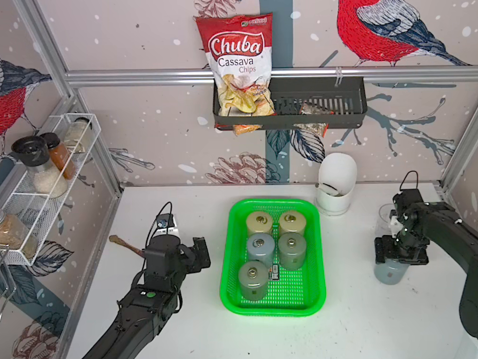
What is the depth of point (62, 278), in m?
0.954
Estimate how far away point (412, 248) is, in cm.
82.1
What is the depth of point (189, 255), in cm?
66.2
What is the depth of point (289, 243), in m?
0.952
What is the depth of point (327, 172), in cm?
109.9
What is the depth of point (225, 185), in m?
1.239
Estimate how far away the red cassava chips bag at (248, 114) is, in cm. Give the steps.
Actual size ≈ 14.1 cm
Opposite edges: (220, 115), (275, 114)
Size in pixels = √((275 − 220)² + (115 − 114)²) = 55 px
Focal length ≈ 350 px
Depth = focal length × actual size ÷ size in pixels = 350 × 14.1 ÷ 55 = 89.7 cm
